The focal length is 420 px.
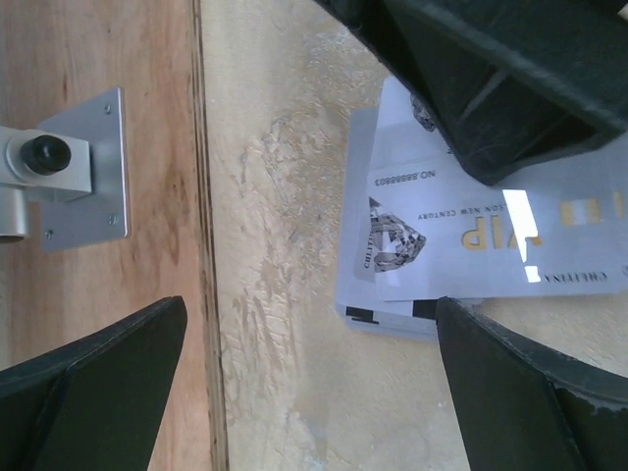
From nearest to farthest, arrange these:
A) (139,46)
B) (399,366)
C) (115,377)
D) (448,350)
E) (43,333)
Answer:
(115,377) < (448,350) < (399,366) < (139,46) < (43,333)

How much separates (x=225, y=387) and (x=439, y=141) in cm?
18.1

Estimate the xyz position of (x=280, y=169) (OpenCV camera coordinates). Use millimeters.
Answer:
(-18, -36, 231)

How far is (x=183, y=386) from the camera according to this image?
0.804 feet

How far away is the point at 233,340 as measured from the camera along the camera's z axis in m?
0.24

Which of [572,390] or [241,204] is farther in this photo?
[241,204]

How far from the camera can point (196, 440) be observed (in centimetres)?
23.9

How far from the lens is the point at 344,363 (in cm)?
20.7

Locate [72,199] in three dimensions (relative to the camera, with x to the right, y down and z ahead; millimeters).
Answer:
(-167, -25, 297)

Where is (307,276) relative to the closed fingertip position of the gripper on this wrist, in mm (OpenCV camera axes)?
(-1, -4, 71)

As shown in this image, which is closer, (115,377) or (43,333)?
(115,377)

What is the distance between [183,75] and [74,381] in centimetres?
21.3

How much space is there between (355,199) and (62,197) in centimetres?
22.0

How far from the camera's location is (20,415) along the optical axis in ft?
0.23

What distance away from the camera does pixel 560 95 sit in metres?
0.07

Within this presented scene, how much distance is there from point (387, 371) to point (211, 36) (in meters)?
0.22

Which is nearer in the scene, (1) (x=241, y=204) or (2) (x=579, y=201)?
(2) (x=579, y=201)

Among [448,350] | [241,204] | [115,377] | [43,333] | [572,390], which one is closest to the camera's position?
[572,390]

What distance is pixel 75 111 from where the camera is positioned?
12.02 inches

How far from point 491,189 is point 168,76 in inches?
8.10

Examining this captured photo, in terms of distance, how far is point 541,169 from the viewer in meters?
0.14

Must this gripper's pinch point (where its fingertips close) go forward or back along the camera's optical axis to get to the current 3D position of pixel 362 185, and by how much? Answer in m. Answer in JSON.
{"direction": "forward", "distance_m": 0.031}

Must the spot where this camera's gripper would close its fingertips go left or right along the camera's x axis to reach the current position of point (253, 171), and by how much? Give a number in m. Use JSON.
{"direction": "left", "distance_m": 0.032}

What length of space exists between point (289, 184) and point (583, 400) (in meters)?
0.18

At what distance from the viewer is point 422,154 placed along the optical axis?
166 mm

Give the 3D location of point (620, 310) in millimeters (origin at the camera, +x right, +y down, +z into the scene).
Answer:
(113, 28, 149)

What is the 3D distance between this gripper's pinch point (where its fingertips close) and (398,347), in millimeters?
66
